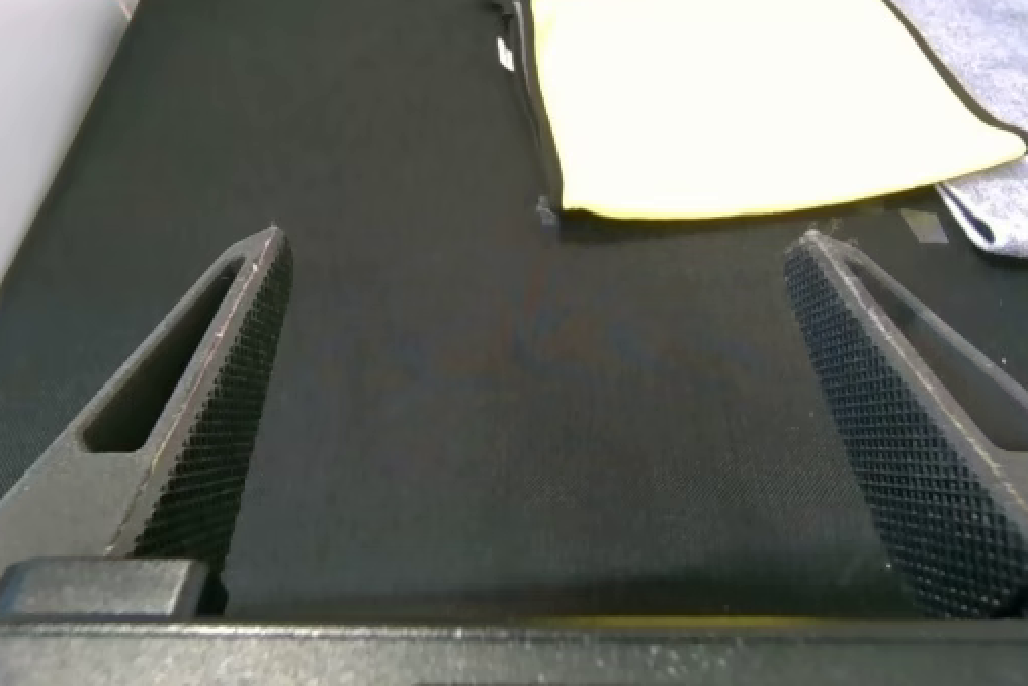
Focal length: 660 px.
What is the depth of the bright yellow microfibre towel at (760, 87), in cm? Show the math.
Real size ≈ 28.3 cm
Edges: (548, 116), (931, 65)
Size in the image = √((931 − 548)² + (116 − 65)²) = 386 px
Distance from the camera = focal length × real size ÷ size in the image = 660 × 28.3 ÷ 386 = 48.4 cm
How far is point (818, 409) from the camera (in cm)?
33.7
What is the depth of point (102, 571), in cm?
6.3
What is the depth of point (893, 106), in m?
0.456
